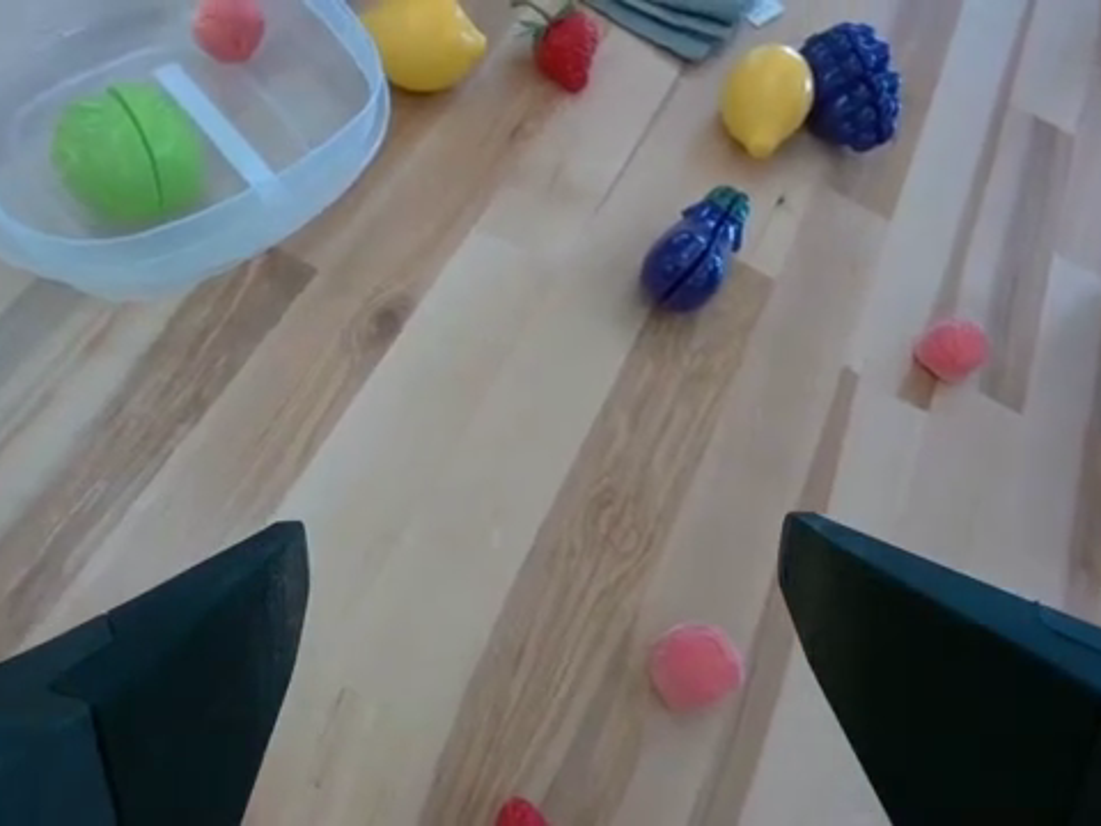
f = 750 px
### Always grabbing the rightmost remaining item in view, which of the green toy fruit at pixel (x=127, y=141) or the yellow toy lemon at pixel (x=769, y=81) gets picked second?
the green toy fruit

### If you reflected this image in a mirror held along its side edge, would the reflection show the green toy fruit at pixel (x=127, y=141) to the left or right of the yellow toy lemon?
right

